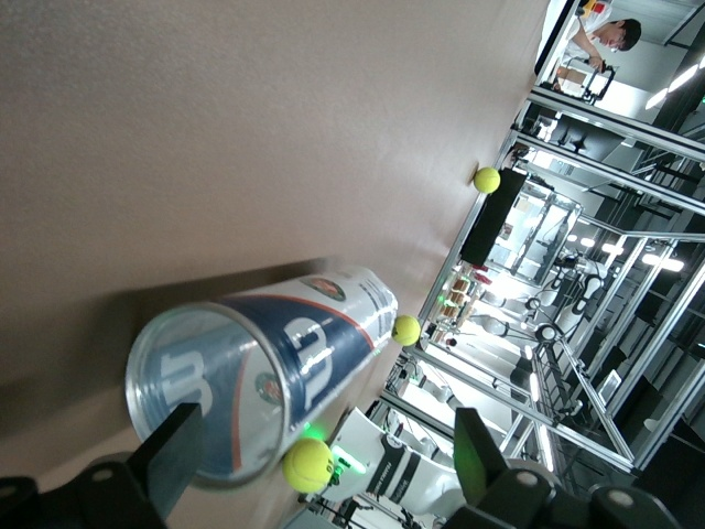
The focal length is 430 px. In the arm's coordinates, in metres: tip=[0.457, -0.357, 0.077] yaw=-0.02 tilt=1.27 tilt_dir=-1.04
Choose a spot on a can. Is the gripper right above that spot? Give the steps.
Can: pixel (320, 336)
Spot straight below the gripper: (295, 410)
Error right in the picture ≈ 0.035 m
Error up in the picture ≈ -0.014 m, ignoring height (the point only appears above the landing spot because of the viewpoint)
Picture right, in the arm's axes = (cos(yaw), sin(yaw)) = (cos(-0.02), sin(-0.02)) = (1.000, -0.020)
Picture up, in the arm's axes = (-sin(yaw), cos(yaw)) = (0.020, 1.000)
Move = error right * picture right + error up * picture up = 0.035 * (1.000, -0.020) + (-0.014) * (0.020, 1.000) = (0.035, -0.015) m
Target = tip + move = (0.457, -0.357) + (0.035, -0.015) = (0.492, -0.372) m
Length of the move = sqrt(0.035^2 + (-0.015)^2) = 0.038 m
Lined up (within 0.02 m)? 0.038 >= 0.02, so no
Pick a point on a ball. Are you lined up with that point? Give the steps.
Ball: pixel (306, 465)
Spot straight below the gripper: (295, 410)
Error right in the picture ≈ -0.005 m, ignoring height (the point only appears right of the landing spot because of the viewpoint)
Error up in the picture ≈ -0.419 m
Picture right, in the arm's axes = (cos(yaw), sin(yaw)) = (cos(-0.02), sin(-0.02)) = (1.000, -0.020)
Picture up, in the arm's axes = (-sin(yaw), cos(yaw)) = (0.020, 1.000)
Move = error right * picture right + error up * picture up = -0.005 * (1.000, -0.020) + (-0.419) * (0.020, 1.000) = (-0.013, -0.419) m
Target = tip + move = (0.457, -0.357) + (-0.013, -0.419) = (0.444, -0.776) m
Length of the move = sqrt((-0.013)^2 + (-0.419)^2) = 0.419 m
Lined up (within 0.02 m)? 0.419 >= 0.02, so no
